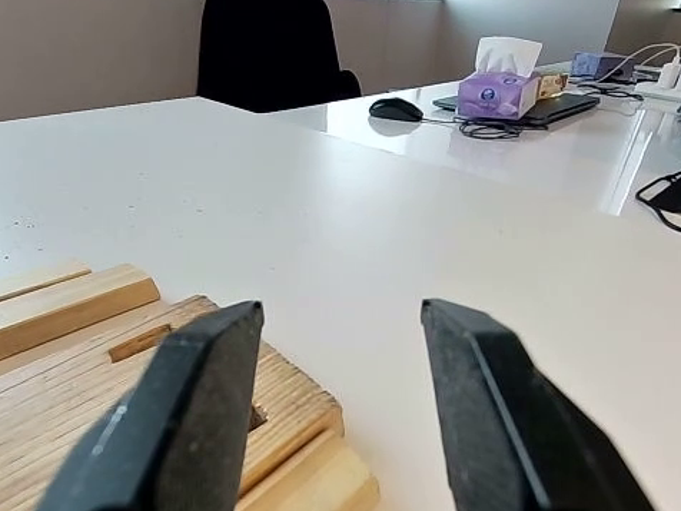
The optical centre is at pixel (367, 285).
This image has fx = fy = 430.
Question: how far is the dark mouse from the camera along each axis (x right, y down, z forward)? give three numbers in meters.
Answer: 0.059, -0.326, 0.796

